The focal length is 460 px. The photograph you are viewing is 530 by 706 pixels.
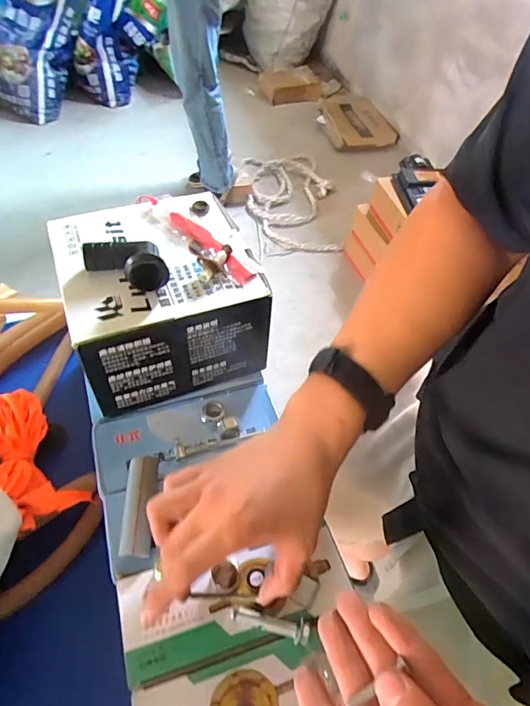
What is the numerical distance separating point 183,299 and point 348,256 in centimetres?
181.4

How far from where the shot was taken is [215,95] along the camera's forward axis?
6.066ft

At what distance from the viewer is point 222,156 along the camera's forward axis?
210.3 cm

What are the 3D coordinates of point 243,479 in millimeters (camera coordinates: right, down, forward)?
(-15, 85, 310)

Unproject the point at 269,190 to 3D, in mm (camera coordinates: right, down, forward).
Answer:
(24, -832, 2346)

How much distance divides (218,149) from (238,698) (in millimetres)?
2076

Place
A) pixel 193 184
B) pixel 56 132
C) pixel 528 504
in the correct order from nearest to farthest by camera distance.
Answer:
pixel 528 504 → pixel 193 184 → pixel 56 132

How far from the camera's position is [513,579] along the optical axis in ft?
1.05

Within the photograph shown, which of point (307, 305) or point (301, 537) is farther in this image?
point (307, 305)

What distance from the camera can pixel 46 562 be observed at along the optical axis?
1.629 feet

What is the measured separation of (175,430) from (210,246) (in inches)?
7.29

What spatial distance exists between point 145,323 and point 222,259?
0.10 metres

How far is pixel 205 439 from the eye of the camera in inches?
17.84

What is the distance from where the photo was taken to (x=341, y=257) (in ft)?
6.89

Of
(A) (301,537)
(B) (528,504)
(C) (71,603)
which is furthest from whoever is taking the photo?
(C) (71,603)

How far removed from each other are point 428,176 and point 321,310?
64.6 centimetres

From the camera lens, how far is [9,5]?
2010mm

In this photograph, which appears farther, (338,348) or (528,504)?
(338,348)

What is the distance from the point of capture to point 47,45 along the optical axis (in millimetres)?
2285

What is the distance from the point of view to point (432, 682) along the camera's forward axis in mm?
221

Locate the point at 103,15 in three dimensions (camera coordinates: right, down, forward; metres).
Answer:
(-0.790, -1.653, 2.246)

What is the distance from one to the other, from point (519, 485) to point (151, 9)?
112.81 inches

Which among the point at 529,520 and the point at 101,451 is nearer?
the point at 529,520
